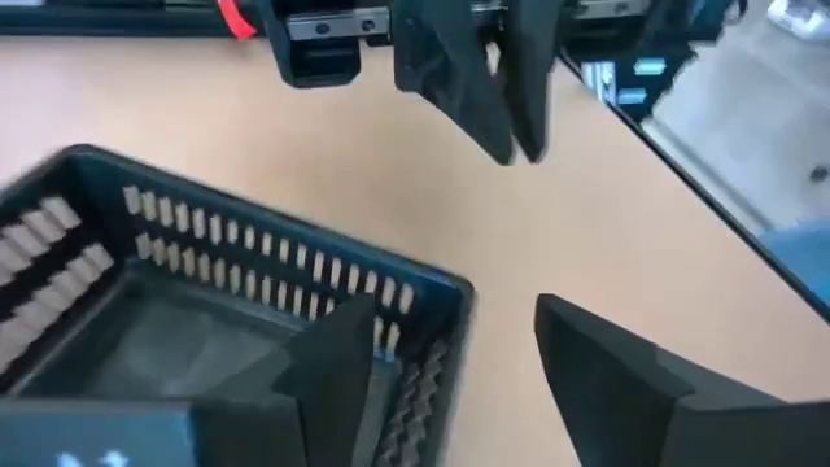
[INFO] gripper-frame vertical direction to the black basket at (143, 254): down
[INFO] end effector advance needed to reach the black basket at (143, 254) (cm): 9.8
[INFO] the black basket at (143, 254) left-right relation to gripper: left
